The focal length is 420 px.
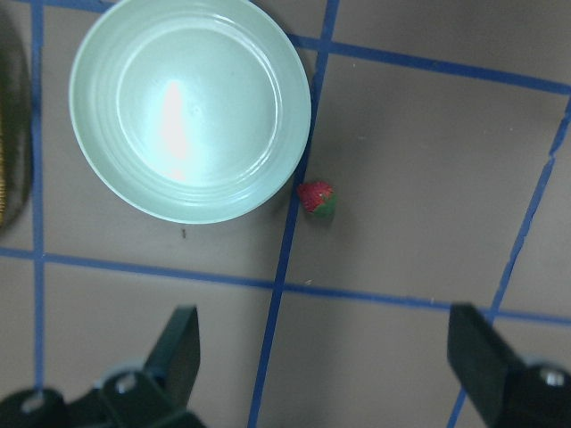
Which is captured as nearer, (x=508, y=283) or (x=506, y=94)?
(x=506, y=94)

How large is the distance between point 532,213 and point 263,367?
329 mm

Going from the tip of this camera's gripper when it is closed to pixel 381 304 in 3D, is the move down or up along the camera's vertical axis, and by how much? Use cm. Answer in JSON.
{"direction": "down", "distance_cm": 6.0}

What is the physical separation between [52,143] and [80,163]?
0.029 m

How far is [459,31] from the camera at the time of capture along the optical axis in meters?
0.360

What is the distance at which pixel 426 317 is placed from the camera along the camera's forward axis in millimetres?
458

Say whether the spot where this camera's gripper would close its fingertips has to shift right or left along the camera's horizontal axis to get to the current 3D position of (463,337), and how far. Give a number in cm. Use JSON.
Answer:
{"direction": "right", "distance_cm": 4.2}

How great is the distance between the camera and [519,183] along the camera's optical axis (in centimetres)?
41.0

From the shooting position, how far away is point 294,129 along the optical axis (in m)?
0.363

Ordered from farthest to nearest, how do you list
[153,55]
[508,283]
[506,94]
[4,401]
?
1. [508,283]
2. [506,94]
3. [153,55]
4. [4,401]

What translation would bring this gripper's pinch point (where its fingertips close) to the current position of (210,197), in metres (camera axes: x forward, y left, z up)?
(0.226, 0.088, 0.053)

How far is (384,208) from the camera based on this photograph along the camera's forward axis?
411 millimetres

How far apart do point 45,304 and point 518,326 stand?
0.509 meters

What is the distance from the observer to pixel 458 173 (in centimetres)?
40.3

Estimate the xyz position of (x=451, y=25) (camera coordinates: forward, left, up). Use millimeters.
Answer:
(358, -136, 161)

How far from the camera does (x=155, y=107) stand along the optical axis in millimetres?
361

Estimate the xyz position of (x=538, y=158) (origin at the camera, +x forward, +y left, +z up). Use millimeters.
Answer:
(403, -238, 53)

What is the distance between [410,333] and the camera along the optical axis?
1.521 feet

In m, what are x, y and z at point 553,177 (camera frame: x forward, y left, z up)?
(0.411, -0.257, 0.034)

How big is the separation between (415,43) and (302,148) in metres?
0.134

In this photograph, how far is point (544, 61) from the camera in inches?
14.67

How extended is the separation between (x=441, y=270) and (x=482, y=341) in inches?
13.29

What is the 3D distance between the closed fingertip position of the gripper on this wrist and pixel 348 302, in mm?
296

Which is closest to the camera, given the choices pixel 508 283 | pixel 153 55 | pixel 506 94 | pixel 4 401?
pixel 4 401

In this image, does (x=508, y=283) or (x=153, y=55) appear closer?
(x=153, y=55)

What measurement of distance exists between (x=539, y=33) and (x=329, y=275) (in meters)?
0.293

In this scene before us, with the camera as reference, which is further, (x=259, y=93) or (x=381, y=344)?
(x=381, y=344)
